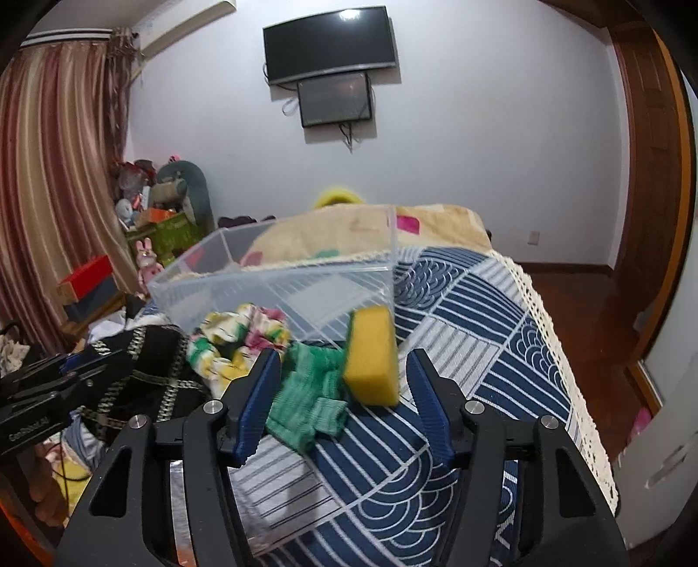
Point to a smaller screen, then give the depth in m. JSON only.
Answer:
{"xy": [335, 99], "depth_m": 1.181}

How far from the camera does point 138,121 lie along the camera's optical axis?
53.27 inches

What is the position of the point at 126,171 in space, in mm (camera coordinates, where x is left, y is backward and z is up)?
(1582, -1372, 868)

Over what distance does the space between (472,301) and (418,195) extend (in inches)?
55.07

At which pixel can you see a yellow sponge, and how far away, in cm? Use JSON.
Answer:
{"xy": [373, 356], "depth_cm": 16.0}

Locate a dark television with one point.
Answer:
(330, 44)

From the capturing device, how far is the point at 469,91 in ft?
3.51

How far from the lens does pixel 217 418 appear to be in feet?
0.21

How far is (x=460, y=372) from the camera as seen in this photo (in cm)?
17.0

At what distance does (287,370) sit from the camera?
0.17 meters

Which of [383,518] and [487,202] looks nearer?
[383,518]

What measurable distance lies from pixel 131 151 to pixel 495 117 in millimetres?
2604

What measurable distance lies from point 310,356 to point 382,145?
1.46 m

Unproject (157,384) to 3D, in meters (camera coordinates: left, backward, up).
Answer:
(0.140, -0.163, -0.073)

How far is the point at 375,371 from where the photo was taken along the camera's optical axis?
0.15m

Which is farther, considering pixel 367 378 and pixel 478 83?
pixel 478 83

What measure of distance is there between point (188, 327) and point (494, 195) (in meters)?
1.65

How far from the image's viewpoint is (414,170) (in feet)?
4.55

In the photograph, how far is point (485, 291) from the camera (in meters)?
0.22

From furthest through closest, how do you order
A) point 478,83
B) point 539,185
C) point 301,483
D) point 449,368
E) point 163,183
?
point 163,183 → point 539,185 → point 478,83 → point 449,368 → point 301,483
